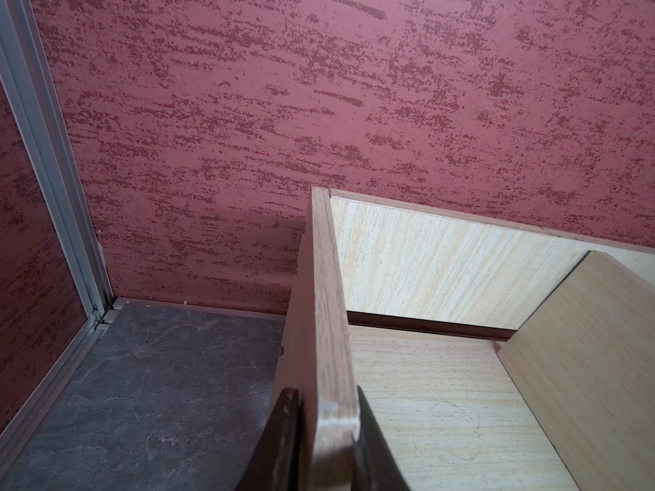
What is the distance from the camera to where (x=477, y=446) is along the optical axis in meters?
0.183

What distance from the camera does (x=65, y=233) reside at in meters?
0.398

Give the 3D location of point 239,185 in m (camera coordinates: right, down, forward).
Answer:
(-0.133, -0.085, 0.412)

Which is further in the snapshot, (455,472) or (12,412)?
(12,412)

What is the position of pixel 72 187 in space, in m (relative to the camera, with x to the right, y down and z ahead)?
(-0.360, -0.077, 0.379)

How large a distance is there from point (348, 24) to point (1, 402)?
616 mm

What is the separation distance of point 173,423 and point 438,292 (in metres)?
0.380

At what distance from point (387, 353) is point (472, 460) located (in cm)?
7.8

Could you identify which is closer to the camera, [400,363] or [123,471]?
[400,363]

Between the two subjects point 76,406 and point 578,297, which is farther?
point 76,406

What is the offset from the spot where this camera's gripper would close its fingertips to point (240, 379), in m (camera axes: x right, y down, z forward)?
(-0.135, 0.146, 0.334)

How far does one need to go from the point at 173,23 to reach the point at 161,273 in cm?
36.7

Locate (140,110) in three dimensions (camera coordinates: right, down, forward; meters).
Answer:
(-0.242, -0.164, 0.349)

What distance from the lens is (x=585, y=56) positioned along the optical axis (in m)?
0.348

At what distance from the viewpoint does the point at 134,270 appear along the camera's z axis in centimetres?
49.0

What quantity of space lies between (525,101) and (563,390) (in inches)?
13.49

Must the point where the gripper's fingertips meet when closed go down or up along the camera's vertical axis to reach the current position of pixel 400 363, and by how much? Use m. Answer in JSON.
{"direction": "down", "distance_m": 0.037}

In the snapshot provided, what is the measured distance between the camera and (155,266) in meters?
0.487

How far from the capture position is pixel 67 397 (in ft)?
1.177

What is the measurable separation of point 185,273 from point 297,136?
1.030ft

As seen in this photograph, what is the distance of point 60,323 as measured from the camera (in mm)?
429

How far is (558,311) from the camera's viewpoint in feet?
0.677

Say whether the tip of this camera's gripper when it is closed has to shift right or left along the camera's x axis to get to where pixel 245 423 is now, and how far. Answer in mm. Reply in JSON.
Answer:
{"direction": "left", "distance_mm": 113}

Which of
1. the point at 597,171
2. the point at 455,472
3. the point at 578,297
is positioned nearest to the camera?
the point at 455,472

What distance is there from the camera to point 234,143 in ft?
1.242

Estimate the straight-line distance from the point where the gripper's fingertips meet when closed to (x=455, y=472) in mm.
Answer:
132

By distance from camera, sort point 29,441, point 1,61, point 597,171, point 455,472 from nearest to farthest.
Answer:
point 455,472, point 1,61, point 29,441, point 597,171
